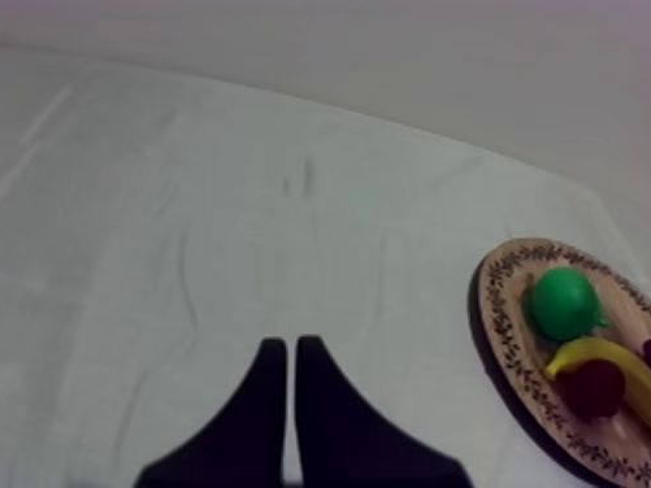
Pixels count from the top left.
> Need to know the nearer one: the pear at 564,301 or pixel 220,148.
the pear at 564,301
